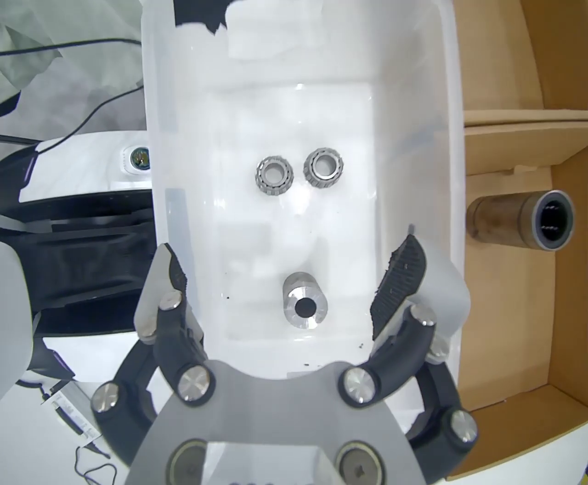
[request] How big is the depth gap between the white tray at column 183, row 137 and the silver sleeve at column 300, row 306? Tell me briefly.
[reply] 36 millimeters.
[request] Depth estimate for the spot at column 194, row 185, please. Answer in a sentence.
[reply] It's roughly 224 millimeters from the lens.
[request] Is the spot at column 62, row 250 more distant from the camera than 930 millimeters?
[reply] No.
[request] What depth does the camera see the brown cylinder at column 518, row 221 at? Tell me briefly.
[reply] Roughly 172 millimeters.
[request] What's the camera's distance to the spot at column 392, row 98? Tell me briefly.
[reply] Somewhere near 194 millimeters.
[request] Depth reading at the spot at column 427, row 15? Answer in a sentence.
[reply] Its depth is about 133 millimeters.
